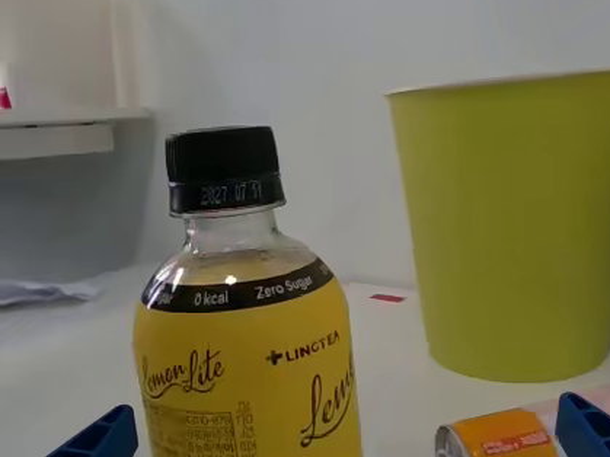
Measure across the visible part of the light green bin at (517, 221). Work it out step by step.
True size ≈ 22.7 cm
Edge pixels: (515, 79), (540, 379)
Size in the image = √((540 - 515)² + (379 - 79)²) = 301 px
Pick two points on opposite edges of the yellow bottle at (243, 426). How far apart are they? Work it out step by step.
True size ≈ 5.8 cm
Edge pixels: (150, 437), (357, 414)
Size in the image = √((357 - 150)² + (437 - 414)²) = 208 px
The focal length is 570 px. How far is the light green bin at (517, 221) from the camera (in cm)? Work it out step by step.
Distance from the camera = focal length · true size / size in the image = 570 · 22.7 / 301 = 43.0 cm
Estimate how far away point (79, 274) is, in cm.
122.8
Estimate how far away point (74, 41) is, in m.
0.88
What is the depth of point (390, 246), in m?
0.73
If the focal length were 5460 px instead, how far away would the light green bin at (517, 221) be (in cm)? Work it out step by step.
Distance from the camera = focal length · true size / size in the image = 5460 · 22.7 / 301 = 411.8 cm
